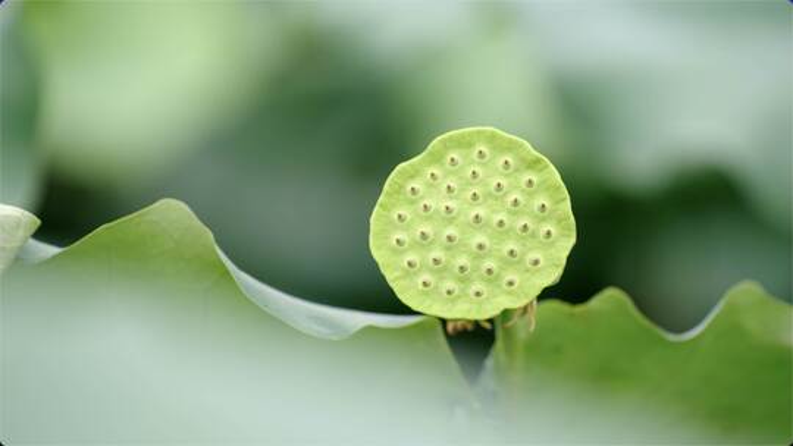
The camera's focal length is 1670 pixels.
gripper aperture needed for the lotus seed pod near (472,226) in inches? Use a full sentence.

To grasp the lotus seed pod near (472,226), the gripper must open about 3.0 inches.

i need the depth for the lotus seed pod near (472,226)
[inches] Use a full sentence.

Relative to the camera, the lotus seed pod near (472,226) sits at a depth of 24.5 inches.

